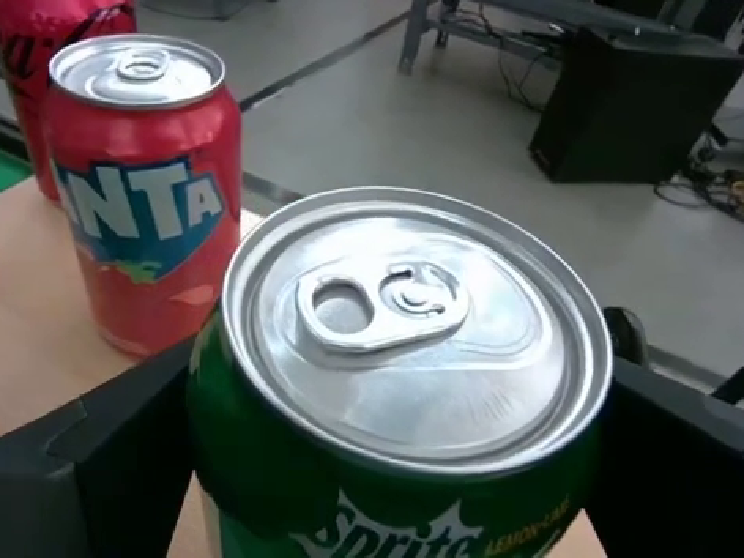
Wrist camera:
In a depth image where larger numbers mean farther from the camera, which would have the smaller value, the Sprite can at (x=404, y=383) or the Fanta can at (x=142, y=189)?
the Sprite can
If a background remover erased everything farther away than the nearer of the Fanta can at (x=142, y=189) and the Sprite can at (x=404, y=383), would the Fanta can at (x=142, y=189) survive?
no
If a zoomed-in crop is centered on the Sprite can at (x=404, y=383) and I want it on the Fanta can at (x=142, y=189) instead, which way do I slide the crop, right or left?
left
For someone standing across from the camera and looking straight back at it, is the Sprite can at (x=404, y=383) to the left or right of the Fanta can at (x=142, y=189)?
left
